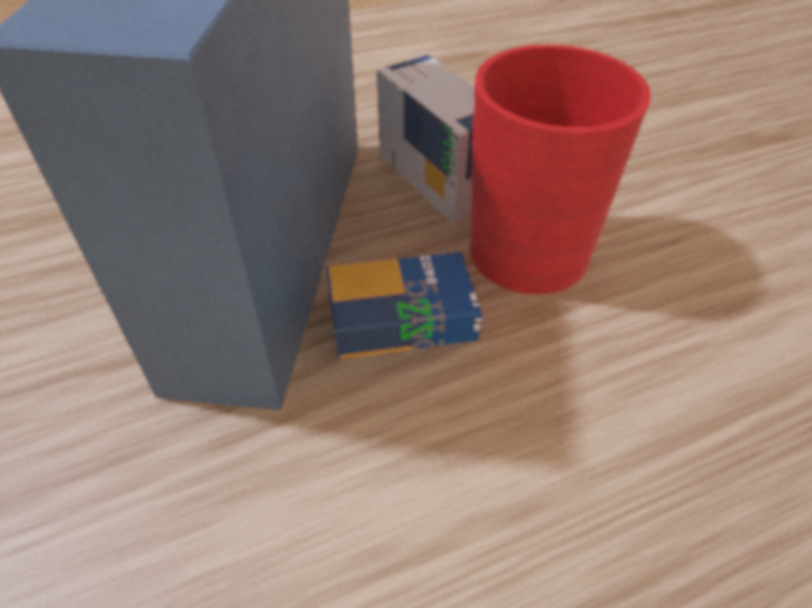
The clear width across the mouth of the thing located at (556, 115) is 2.4 inches.
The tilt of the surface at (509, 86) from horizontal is 87°.
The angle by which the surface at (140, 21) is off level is 0°.
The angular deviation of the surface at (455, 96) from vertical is 90°.
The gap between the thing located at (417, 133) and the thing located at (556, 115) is 0.2 inches.
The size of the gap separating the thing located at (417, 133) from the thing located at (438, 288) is 1.5 inches.
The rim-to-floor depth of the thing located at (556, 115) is 3.1 inches.
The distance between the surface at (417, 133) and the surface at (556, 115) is 2.7 inches.
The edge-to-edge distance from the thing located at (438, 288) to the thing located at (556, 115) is 0.4 inches.
